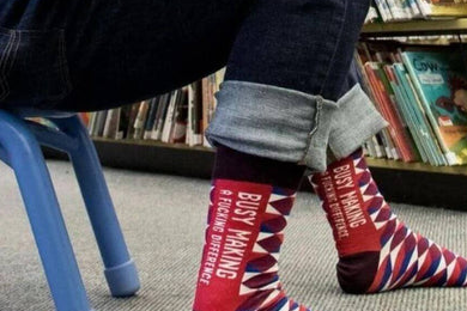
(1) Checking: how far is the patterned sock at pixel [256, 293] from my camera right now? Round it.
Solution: Roughly 160 centimeters
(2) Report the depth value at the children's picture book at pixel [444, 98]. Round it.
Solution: Roughly 287 centimeters
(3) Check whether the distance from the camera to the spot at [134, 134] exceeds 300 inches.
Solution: No
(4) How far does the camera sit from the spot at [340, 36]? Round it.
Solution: Roughly 158 centimeters
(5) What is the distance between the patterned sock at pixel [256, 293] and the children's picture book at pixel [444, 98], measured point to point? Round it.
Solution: Roughly 136 centimeters
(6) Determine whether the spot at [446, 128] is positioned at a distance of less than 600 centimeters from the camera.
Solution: Yes
